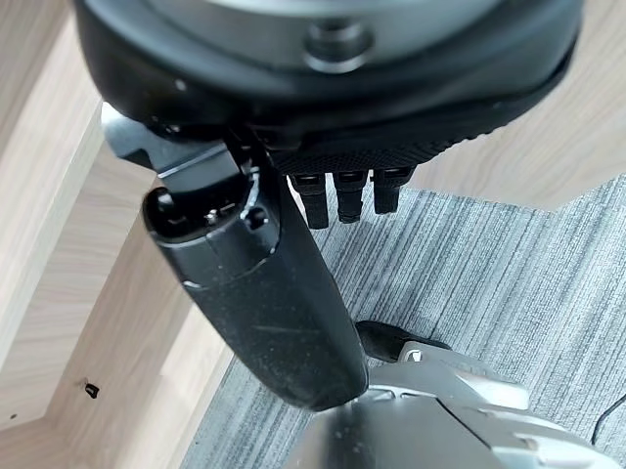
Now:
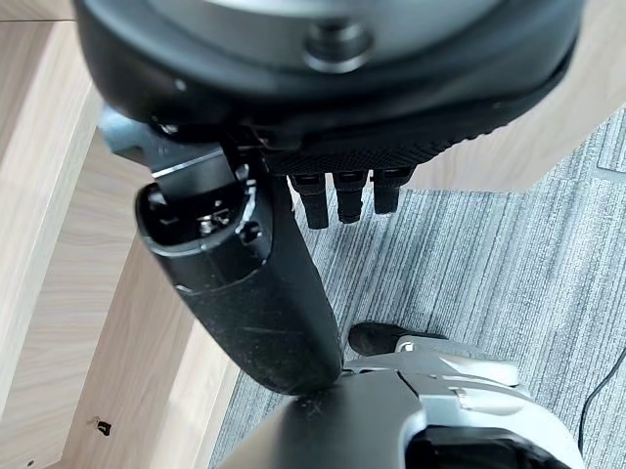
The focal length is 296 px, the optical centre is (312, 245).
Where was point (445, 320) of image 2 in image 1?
[450, 329]
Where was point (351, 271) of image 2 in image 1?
[361, 267]
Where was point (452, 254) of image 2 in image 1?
[467, 264]
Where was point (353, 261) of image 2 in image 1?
[364, 257]
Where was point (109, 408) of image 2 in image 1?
[98, 372]
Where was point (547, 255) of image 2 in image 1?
[563, 278]
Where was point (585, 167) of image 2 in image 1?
[615, 193]
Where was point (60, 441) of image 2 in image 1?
[45, 399]
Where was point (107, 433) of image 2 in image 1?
[94, 396]
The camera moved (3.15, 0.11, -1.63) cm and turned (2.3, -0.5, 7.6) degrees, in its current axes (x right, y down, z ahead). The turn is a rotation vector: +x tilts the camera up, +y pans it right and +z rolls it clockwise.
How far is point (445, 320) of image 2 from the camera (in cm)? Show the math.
Match in image 1: (450, 329)
Lens distortion: small
Without the rotation = (450, 329) rotated by (-2.3, 0.5, -7.6) degrees = (466, 323)
Disparity in x = 466 - 445 = 21 px
Pixels from centre = 466 - 312 = 154 px
Depth = (focal length · move right - pixels from centre · move ahead) / disparity = (296 · 3.15 - 154 · (-1.63)) / 21 = (932.4 - (-251.02)) / 21 = 1183.42 / 21 = 56.4 cm
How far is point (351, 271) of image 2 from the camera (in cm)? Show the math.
Match in image 1: (361, 267)
Lens distortion: small
Without the rotation = (361, 267) rotated by (-2.3, 0.5, -7.6) degrees = (367, 272)
Disparity in x = 367 - 351 = 16 px
Pixels from centre = 367 - 312 = 55 px
Depth = (focal length · move right - pixels from centre · move ahead) / disparity = (296 · 3.15 - 55 · (-1.63)) / 16 = (932.4 - (-89.65)) / 16 = 1022.05 / 16 = 63.9 cm
